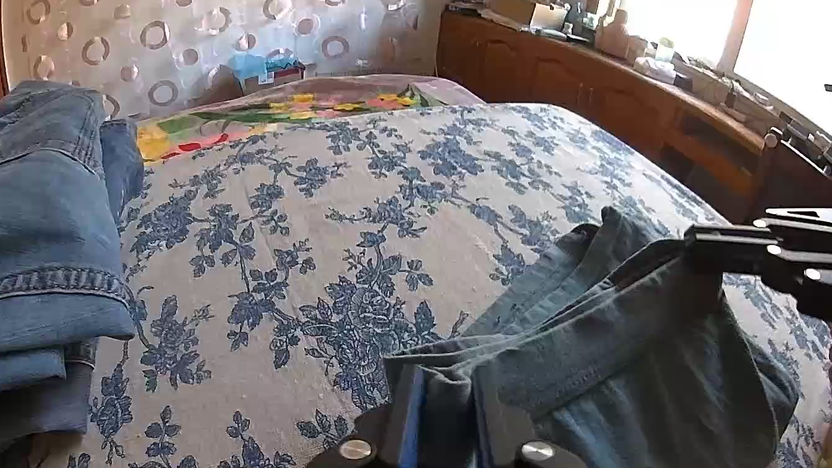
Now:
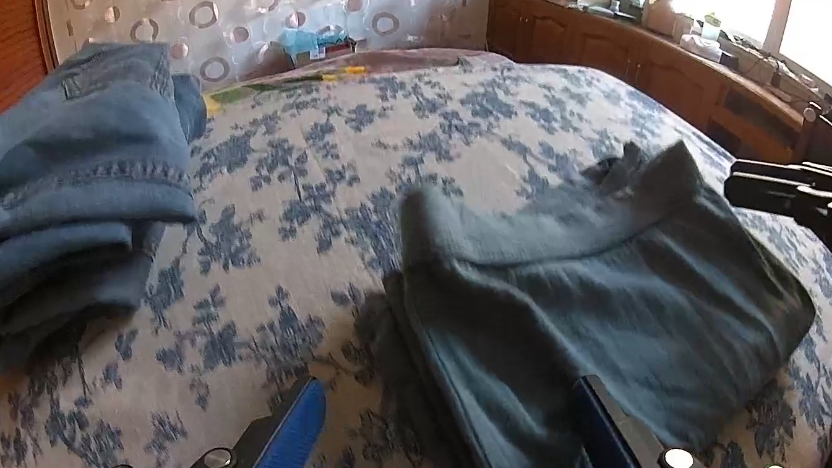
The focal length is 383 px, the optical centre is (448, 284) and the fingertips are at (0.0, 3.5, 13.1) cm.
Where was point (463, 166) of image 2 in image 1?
[429, 243]
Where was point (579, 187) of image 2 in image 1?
[557, 265]
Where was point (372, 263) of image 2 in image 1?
[338, 382]
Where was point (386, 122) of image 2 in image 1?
[341, 184]
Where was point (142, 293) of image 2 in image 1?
[87, 409]
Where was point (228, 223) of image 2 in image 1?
[171, 321]
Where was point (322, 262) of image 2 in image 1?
[281, 380]
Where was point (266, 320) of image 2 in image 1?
[229, 455]
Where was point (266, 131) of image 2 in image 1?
[208, 193]
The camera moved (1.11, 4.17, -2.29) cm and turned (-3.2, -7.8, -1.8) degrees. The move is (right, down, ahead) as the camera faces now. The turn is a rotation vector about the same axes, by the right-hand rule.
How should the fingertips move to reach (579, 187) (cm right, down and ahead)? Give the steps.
In image 1: (557, 265)
Lens distortion: too large to triangulate
Depth ≈ 22.5 cm
Right of the camera ≈ 8.2 cm
Down from the camera ≈ -6.1 cm
From the fingertips = (right, down, depth) - fingertips = (8.2, -6.1, 22.5) - (0.0, 3.5, 13.1) = (8.2, -9.6, 9.4) cm
Would the fingertips close on that exact spot? no
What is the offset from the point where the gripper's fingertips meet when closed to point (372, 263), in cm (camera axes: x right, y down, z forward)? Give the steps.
In image 1: (338, 382)
Lens distortion: small
Corrected for the turn = (338, 382) rotated by (3.2, 7.8, 1.8) degrees = (391, 354)
Parallax in y = 354 - 263 = 91 px
Pixels from centre = 354 - 284 = 70 px
Depth = (focal length · move down - pixels from centre · move ahead) / parallax = (383 · 4.17 - 70 · (-2.29)) / 91 = (1597.11 - (-160.3)) / 91 = 1757.41 / 91 = 19.3 cm
Right of the camera = (x - centre x) · depth / focal length = (372 - 448) · 19.3 / 383 = -3.8 cm
Down from the camera = (y - centre y) · depth / focal length = (263 - 284) · 19.3 / 383 = -1.1 cm
From the fingertips = (right, down, depth) - fingertips = (-3.8, -1.1, 19.3) - (0.0, 3.5, 13.1) = (-3.8, -4.6, 6.2) cm
Would the fingertips close on that exact spot? no
